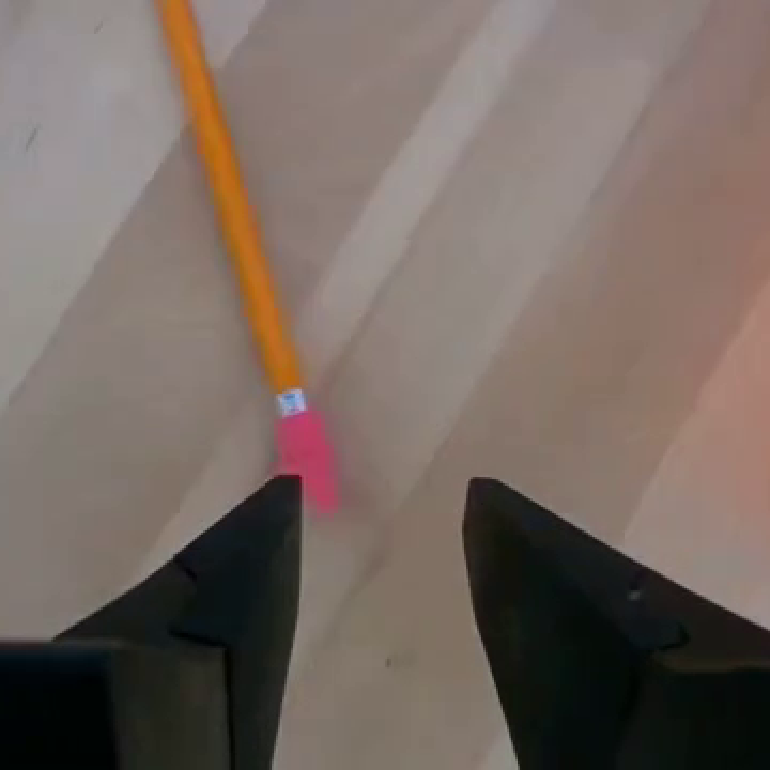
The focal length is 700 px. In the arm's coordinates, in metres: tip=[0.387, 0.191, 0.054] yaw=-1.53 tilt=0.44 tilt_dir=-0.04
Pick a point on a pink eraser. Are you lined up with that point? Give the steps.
Pink eraser: pixel (306, 458)
Going straight down, the gripper lands at: (356, 492)
Offset right in the picture ≈ -0.012 m
Offset up in the picture ≈ 0.007 m
Picture right, in the arm's axes = (cos(yaw), sin(yaw)) = (cos(-1.53), sin(-1.53)) = (0.041, -0.999)
Picture up, in the arm's axes = (-sin(yaw), cos(yaw)) = (0.999, 0.041)
Move = offset right × picture right + offset up × picture up = -0.012 × (0.041, -0.999) + 0.007 × (0.999, 0.041) = (0.007, 0.012) m
New position = tip + move = (0.387, 0.191) + (0.007, 0.012) = (0.394, 0.203) m
Distance to move = √(0.007² + 0.012²) = 0.014 m
Lined up (within 0.02 m)? 0.014 < 0.02, so yes
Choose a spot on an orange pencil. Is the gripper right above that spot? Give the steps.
Orange pencil: pixel (236, 225)
Going straight down, the gripper lands at: (356, 492)
Offset right in the picture ≈ -0.028 m
Offset up in the picture ≈ 0.063 m
Picture right, in the arm's axes = (cos(yaw), sin(yaw)) = (cos(-1.53), sin(-1.53)) = (0.041, -0.999)
Picture up, in the arm's axes = (-sin(yaw), cos(yaw)) = (0.999, 0.041)
Move = offset right × picture right + offset up × picture up = -0.028 × (0.041, -0.999) + 0.063 × (0.999, 0.041) = (0.062, 0.031) m
New position = tip + move = (0.387, 0.191) + (0.062, 0.031) = (0.449, 0.222) m
Distance to move = √(0.062² + 0.031²) = 0.069 m
Lined up (within 0.02 m)? 0.069 ≥ 0.02, so no
